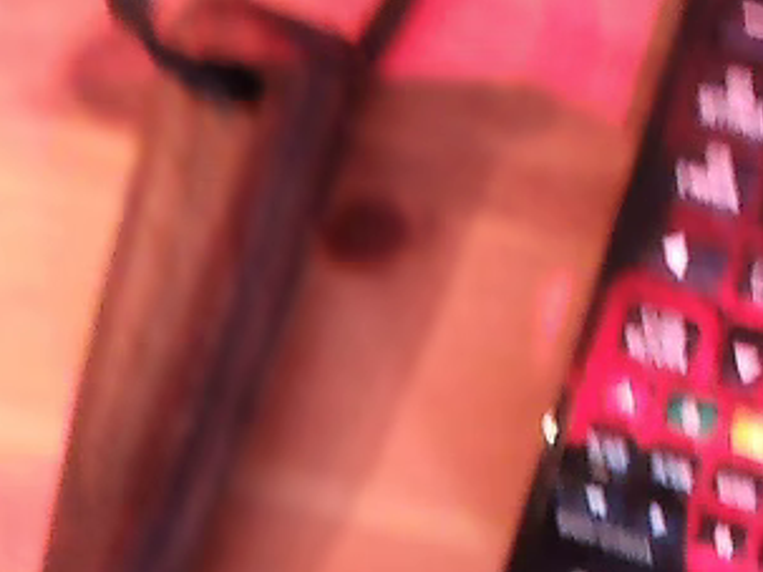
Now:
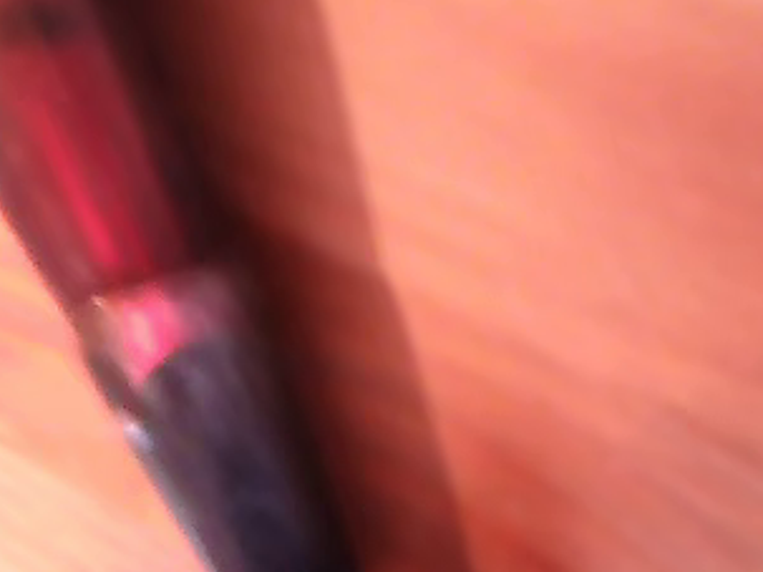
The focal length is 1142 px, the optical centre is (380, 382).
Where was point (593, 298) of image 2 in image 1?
out of view
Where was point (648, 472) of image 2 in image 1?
out of view
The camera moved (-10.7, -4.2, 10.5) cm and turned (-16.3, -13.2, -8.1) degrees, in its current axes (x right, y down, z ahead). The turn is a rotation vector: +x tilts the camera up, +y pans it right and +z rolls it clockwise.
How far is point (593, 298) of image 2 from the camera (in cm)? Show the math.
Same point in image 1: out of view, so can't triangulate
Depth: about 12.8 cm
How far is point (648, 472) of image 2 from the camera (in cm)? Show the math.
Same point in image 1: out of view, so can't triangulate
Depth: about 13.1 cm
